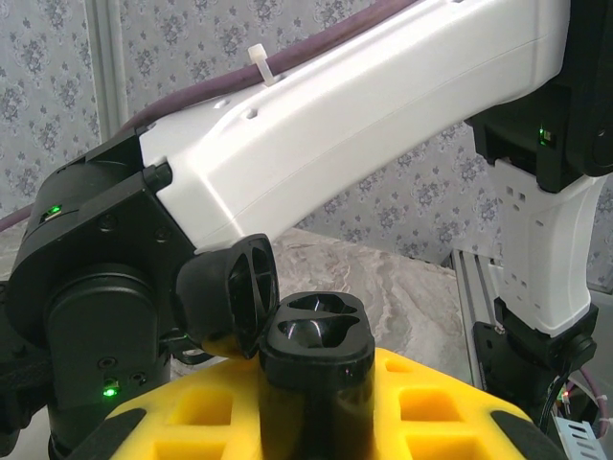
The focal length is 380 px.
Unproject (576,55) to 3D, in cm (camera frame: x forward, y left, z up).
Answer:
(16.5, -11.7, 7.8)

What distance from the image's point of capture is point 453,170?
669mm

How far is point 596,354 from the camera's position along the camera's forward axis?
1.755 feet

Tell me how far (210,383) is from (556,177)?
0.23 m

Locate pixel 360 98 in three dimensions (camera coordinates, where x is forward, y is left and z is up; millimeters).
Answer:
(144, -19, 51)

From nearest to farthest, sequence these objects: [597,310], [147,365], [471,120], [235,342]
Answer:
[235,342] < [147,365] < [471,120] < [597,310]

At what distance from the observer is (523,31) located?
0.15 m

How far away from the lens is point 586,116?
0.18 m

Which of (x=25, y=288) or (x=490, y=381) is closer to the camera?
(x=25, y=288)

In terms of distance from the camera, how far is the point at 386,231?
75.4cm

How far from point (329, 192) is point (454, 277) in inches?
21.93

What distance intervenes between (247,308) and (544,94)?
0.19m

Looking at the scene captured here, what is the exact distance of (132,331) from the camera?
0.427 feet

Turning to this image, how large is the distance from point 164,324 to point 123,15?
74.8 cm

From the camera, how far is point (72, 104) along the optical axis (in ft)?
2.25

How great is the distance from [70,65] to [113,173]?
0.68 m

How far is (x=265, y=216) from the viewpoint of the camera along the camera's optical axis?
0.14m

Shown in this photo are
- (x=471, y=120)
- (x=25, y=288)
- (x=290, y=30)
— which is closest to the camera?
(x=25, y=288)

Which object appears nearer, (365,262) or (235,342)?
(235,342)

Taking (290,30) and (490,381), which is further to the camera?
(290,30)

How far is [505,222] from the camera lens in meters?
0.29

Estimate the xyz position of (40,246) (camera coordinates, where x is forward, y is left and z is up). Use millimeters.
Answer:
(118, 86, -5)

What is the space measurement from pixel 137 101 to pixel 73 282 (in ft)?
2.46
